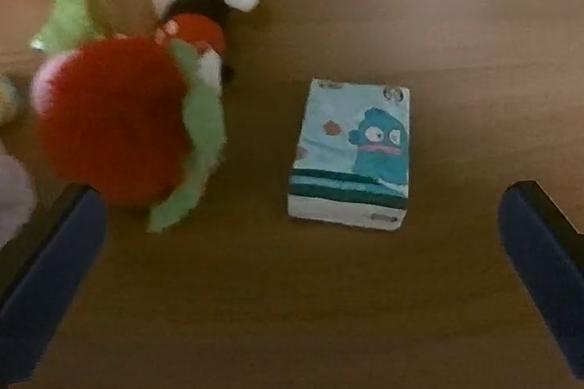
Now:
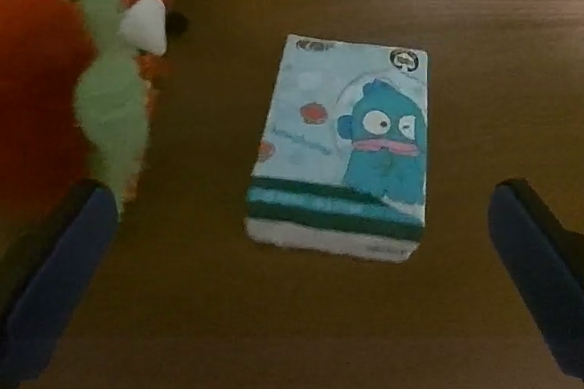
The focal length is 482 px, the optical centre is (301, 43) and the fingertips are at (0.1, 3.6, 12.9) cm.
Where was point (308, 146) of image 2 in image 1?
[329, 149]
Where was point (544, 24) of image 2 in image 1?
[525, 65]
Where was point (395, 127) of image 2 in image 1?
[387, 137]
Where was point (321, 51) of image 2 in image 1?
[336, 89]
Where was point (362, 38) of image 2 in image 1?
[365, 80]
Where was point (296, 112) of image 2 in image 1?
[320, 128]
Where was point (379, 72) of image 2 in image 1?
[376, 102]
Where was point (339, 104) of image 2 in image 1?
[349, 123]
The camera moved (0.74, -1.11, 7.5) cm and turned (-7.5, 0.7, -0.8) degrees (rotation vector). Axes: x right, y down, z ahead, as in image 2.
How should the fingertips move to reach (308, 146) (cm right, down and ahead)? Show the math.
In image 1: (329, 149)
Lens distortion: small
With the camera's turn undone = (329, 149) rotated by (7.5, -0.7, 0.8) degrees = (322, 85)
Disparity in y = 85 - 146 = -61 px
Pixels from centre = 85 - 43 = 42 px
Depth = (focal length * move down - pixels from centre * move ahead) / disparity = (482 * (-1.11) - 42 * 7.5) / (-61) = (-535.02 - 315) / (-61) = -850.02 / (-61) = 13.9 cm
Right of the camera = (x - centre x) * depth / focal length = (308 - 301) * 13.9 / 482 = 0.2 cm
Down from the camera = (y - centre y) * depth / focal length = (146 - 43) * 13.9 / 482 = 3.0 cm
Offset = (right, down, depth) - fingertips = (0.2, 3.0, 13.9) - (0.1, 3.6, 12.9) = (0.1, -0.6, 1.0) cm
Between the fingers? maybe
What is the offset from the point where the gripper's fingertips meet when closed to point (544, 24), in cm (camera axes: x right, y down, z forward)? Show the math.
In image 1: (525, 65)
Lens distortion: too large to triangulate
Estimated depth ~ 22.0 cm
Right of the camera ~ 12.2 cm
Down from the camera ~ -0.9 cm
Offset = (right, down, depth) - fingertips = (12.2, -0.9, 22.0) - (0.1, 3.6, 12.9) = (12.1, -4.5, 9.1) cm
Between the fingers? no
